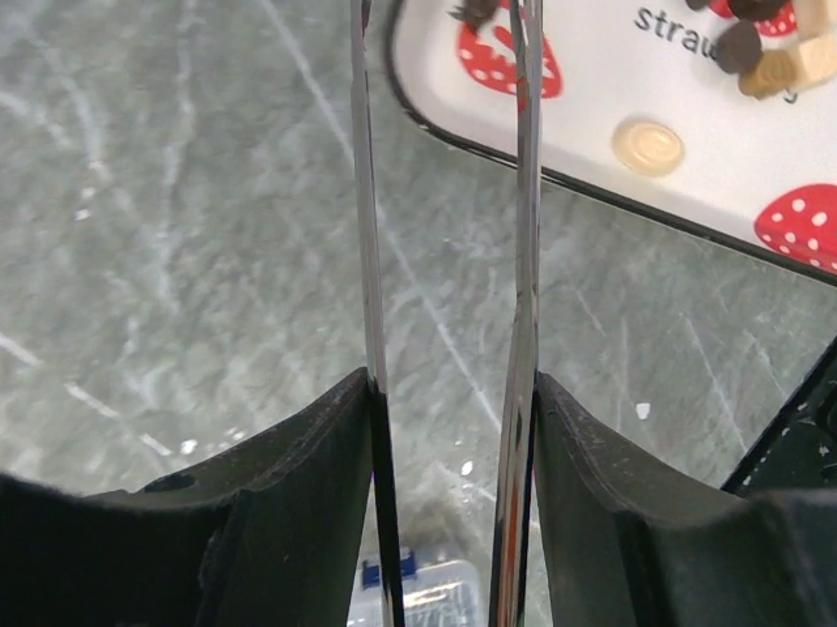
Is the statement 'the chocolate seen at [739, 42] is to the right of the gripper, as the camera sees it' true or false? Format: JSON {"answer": "true"}
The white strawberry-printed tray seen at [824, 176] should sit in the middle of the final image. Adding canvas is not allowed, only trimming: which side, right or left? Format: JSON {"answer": "left"}
